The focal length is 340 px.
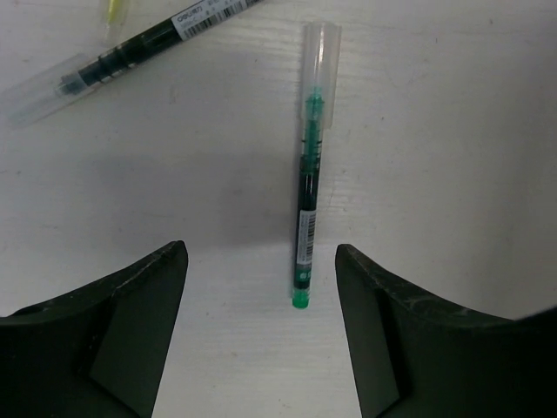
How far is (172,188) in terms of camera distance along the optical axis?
16.7 cm

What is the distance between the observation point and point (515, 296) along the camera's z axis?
0.681 ft

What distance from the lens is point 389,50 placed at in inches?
5.99

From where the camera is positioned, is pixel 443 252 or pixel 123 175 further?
pixel 443 252

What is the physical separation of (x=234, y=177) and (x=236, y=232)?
2.9 cm

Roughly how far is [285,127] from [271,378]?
0.511 ft

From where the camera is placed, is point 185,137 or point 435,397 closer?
point 435,397

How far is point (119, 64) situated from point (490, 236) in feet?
0.68

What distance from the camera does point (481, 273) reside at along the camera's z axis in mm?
200

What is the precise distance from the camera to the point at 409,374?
0.228 ft

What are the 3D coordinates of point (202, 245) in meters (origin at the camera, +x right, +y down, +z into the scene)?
(-0.036, 0.017, 0.179)

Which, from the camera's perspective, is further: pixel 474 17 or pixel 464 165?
pixel 464 165

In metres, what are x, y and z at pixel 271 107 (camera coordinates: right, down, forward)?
(0.000, -0.048, 0.157)

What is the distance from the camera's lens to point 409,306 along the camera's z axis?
0.08 meters

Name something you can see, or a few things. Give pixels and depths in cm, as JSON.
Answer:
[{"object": "capped green pen", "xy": [306, 200], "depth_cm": 16.6}, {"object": "green-ink pen", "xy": [306, 174], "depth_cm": 16.3}]

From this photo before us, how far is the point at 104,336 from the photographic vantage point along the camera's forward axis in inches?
3.11

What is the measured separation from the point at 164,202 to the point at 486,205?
170 mm

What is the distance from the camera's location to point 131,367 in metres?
0.09
